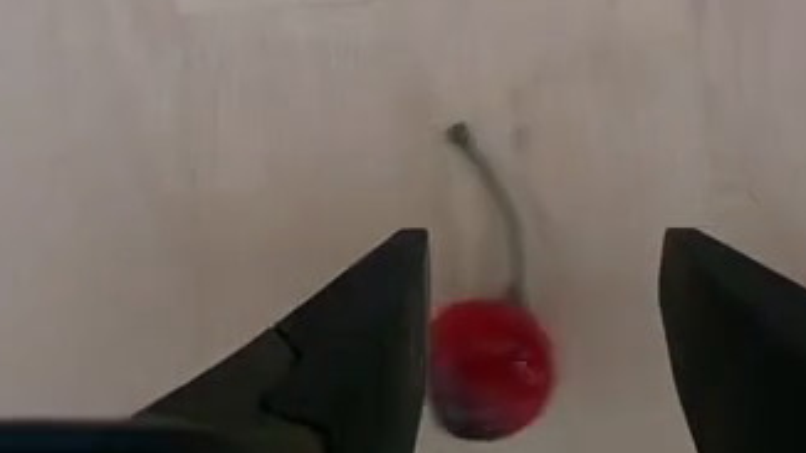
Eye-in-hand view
Query: how far do I still have to push forward to be even with the red cherry at pixel 488,367
Tell me briefly.
Result: About 1.0 centimeters.
Query: Alignment to the red cherry at pixel 488,367, two components please: lateral and vertical. Answer in a sentence.
Result: You'd go 0.5 centimeters left and 2.4 centimeters down.
